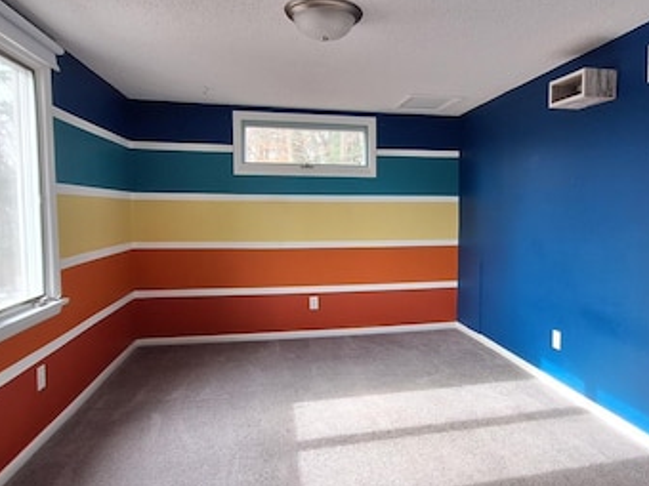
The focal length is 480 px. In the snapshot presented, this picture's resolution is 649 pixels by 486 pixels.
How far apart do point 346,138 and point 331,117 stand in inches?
10.1

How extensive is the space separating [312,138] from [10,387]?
9.70 feet

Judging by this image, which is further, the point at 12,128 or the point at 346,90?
the point at 346,90

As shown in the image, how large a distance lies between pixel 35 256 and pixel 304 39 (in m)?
1.81

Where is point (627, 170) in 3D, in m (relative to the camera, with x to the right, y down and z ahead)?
(1.62, -0.39, 2.34)

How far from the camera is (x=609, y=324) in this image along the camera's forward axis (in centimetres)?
253

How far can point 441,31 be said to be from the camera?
2384 millimetres

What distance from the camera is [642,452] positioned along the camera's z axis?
2198 millimetres

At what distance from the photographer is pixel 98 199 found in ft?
11.3

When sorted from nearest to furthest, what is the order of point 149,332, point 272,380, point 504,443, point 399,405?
point 504,443 < point 399,405 < point 272,380 < point 149,332

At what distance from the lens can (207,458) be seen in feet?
7.96

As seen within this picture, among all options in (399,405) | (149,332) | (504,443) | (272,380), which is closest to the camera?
(504,443)

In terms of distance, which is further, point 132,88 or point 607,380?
point 132,88

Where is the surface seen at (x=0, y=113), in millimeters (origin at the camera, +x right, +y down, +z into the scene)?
(-1480, -610, 2419)

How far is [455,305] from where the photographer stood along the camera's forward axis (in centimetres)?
472

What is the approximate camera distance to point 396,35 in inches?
97.4

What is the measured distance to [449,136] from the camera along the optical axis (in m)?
4.59

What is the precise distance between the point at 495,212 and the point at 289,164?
1.90 m

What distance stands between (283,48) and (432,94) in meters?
1.47

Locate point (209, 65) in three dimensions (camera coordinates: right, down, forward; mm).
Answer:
(-722, -1154, 3174)

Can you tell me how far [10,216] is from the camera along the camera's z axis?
8.26 feet

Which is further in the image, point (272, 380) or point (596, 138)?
point (272, 380)

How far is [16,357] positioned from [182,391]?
114 centimetres
